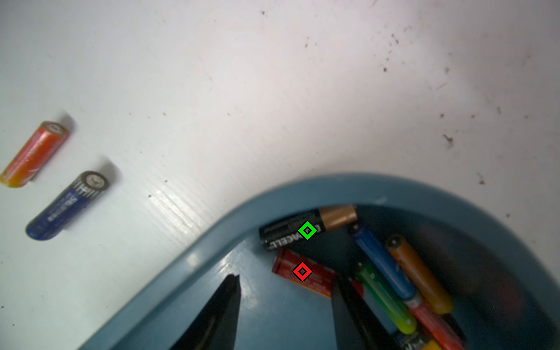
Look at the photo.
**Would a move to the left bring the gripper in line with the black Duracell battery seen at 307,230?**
nope

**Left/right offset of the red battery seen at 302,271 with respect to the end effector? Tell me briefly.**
About 0.011 m right.

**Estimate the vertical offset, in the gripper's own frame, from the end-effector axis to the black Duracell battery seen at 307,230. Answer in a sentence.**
It's 0.022 m up.

